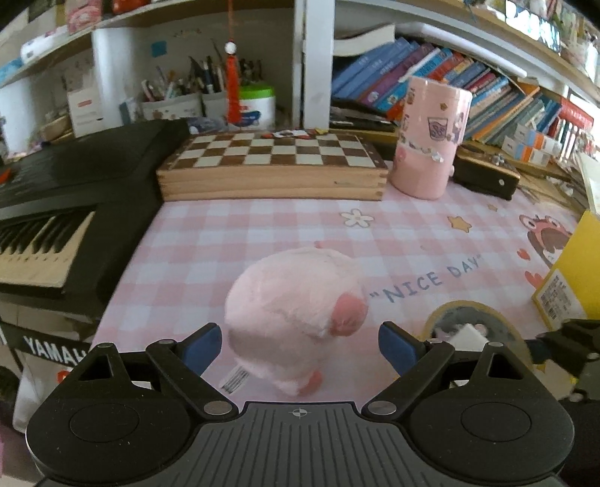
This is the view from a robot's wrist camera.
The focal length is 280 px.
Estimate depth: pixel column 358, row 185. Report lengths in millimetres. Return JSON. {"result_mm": 328}
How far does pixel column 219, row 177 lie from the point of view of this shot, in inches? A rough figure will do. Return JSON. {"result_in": 12}
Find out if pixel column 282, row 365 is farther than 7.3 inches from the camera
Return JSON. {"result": false}
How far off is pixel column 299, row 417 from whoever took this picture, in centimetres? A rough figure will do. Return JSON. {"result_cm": 6}
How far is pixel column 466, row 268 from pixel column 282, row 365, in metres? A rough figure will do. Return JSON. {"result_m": 0.23}
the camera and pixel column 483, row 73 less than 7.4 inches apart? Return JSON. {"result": false}
